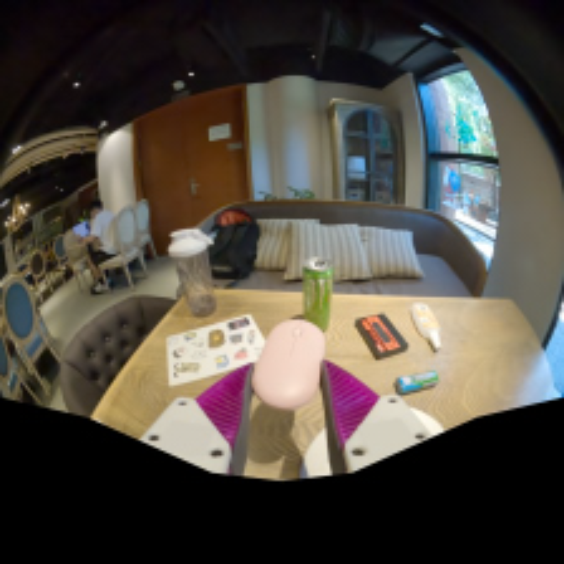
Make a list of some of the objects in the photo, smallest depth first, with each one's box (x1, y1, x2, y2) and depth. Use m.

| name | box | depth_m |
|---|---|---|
| blue green battery | [395, 370, 438, 395] | 0.287 |
| green soda can | [302, 257, 332, 330] | 0.391 |
| sticker sheet | [166, 315, 264, 385] | 0.421 |
| black and red cassette | [355, 315, 408, 360] | 0.422 |
| clear plastic bottle | [169, 229, 217, 317] | 0.437 |
| striped pillow | [360, 227, 423, 277] | 1.109 |
| striped pillow | [285, 224, 373, 282] | 1.185 |
| black backpack | [209, 209, 259, 279] | 1.226 |
| striped pillow | [254, 219, 320, 269] | 1.301 |
| blue white chair | [98, 206, 149, 290] | 2.011 |
| blue white chair | [136, 199, 159, 259] | 2.553 |

